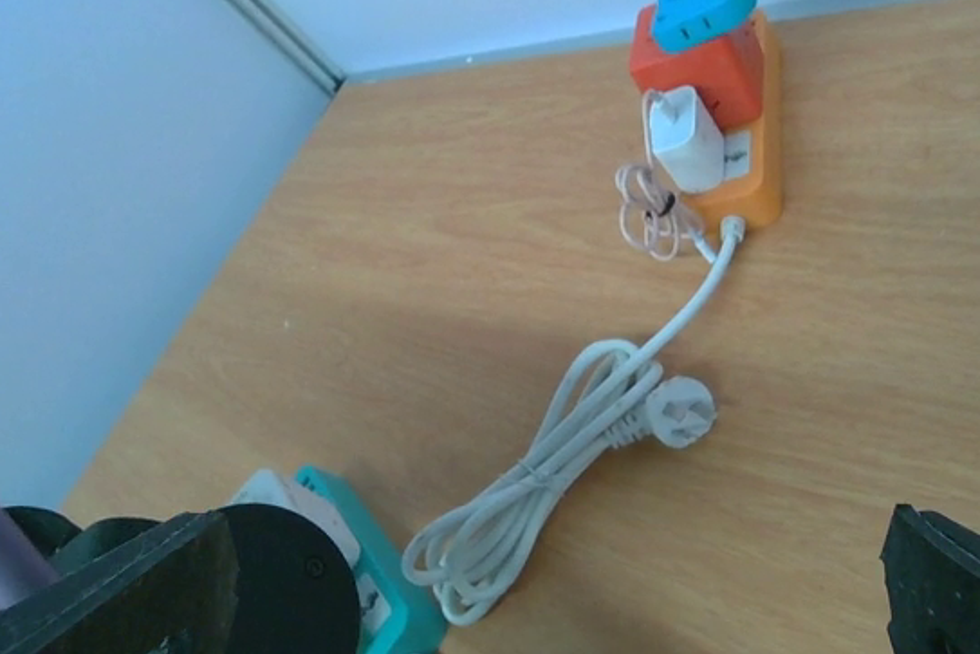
How far should the end effector advance along its axis to be level with the plug at (688,145)? 302 mm
Would you say the plug at (688,145) is left or right of the gripper? right
